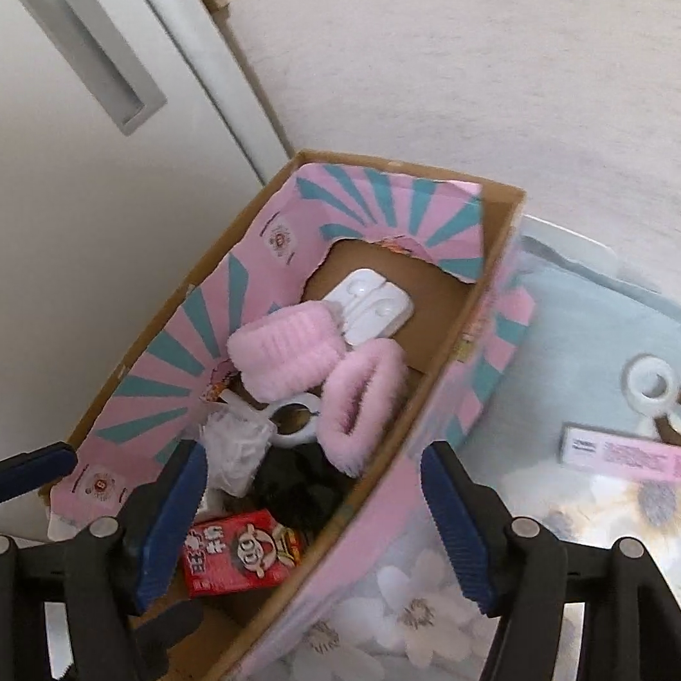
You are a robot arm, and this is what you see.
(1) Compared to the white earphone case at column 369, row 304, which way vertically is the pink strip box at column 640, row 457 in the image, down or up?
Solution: down
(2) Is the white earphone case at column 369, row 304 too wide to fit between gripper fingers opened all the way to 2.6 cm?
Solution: yep
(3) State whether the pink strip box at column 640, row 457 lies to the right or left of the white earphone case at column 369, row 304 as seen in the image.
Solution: right
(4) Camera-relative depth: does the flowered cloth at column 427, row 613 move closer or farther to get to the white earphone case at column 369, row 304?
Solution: farther
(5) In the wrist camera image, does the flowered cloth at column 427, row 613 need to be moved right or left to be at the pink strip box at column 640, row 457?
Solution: right
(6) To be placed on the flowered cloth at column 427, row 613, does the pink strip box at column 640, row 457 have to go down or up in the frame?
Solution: down
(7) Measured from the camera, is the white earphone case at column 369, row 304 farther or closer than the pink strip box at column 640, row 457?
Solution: farther
